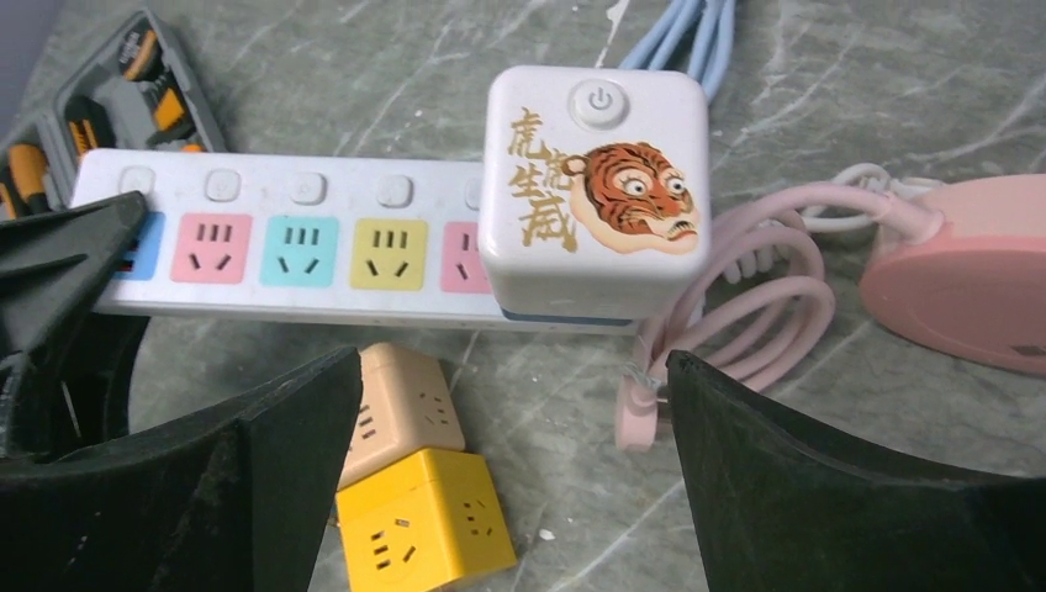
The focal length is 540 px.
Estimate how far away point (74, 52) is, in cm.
46.6
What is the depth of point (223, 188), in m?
0.251
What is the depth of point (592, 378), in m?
0.287
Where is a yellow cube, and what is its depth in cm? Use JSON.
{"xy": [426, 518], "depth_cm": 23.8}
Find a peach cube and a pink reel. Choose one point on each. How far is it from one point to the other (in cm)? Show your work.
Peach cube: at (395, 413), depth ≈ 25.3 cm
Pink reel: at (962, 271), depth ≈ 17.5 cm
Offset in the image plane ≈ 21.7 cm
Depth offset = 25.3 - 17.5 = 7.8 cm
Total distance = √(offset in the image plane² + depth offset²) = √(21.7² + 7.8²) = 23.1 cm
